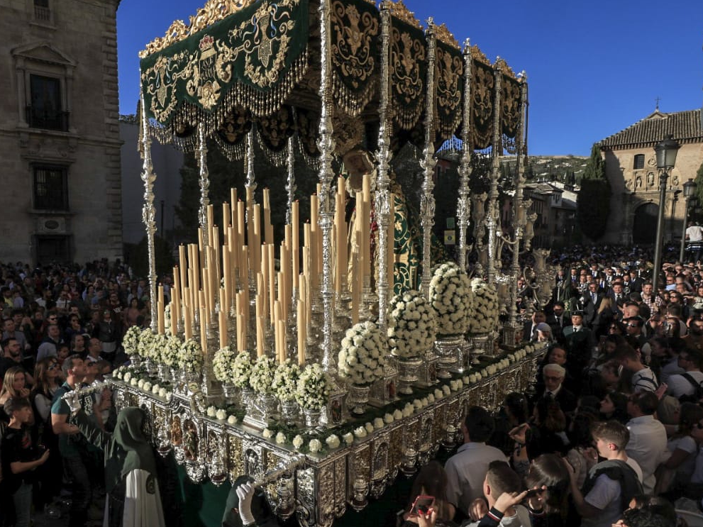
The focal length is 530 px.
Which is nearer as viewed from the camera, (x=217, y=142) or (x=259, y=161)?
(x=217, y=142)

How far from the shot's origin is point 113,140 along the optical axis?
2465cm

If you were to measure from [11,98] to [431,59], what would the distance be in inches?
889

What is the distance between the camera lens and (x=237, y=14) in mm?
4655

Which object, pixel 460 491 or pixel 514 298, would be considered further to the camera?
pixel 514 298

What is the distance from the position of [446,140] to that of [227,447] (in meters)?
4.83

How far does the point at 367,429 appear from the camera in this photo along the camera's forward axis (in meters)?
3.86

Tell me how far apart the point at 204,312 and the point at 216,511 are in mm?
1726

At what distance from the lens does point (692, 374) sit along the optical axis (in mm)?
6601

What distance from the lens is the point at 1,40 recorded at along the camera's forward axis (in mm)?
20873

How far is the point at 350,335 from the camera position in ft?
13.9

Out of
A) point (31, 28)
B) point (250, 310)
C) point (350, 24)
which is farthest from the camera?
point (31, 28)

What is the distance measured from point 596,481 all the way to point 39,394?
5.39 meters

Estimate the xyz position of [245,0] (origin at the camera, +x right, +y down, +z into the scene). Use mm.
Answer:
(-952, -2281, 4661)

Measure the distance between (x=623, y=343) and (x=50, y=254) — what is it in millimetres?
23436

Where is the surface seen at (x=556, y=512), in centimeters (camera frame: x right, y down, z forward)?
(129, 162, 360)

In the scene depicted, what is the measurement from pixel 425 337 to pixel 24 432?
3.79 meters

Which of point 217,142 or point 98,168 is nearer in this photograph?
point 217,142

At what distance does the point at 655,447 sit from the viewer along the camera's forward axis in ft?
15.1

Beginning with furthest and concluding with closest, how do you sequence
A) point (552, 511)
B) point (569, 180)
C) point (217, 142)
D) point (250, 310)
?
point (569, 180) > point (217, 142) > point (250, 310) > point (552, 511)

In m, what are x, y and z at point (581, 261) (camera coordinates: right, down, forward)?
(10.72, -0.01, 27.65)

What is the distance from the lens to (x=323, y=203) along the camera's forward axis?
4246 millimetres

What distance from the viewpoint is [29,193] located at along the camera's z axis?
71.5 feet
